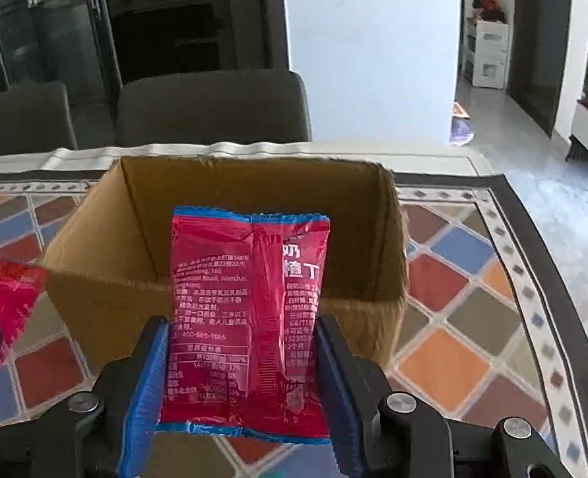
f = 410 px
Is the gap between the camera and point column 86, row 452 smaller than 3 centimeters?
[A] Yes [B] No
[B] No
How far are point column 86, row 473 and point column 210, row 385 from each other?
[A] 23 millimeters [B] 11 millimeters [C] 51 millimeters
[C] 51 millimeters
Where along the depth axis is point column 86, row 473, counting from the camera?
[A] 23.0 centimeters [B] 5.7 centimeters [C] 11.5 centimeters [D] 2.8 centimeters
[B] 5.7 centimeters
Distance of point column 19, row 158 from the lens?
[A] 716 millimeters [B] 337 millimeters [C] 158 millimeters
[A] 716 millimeters
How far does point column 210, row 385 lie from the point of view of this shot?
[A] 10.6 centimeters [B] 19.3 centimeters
[A] 10.6 centimeters
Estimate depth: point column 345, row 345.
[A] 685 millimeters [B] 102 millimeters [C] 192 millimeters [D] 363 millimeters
[B] 102 millimeters
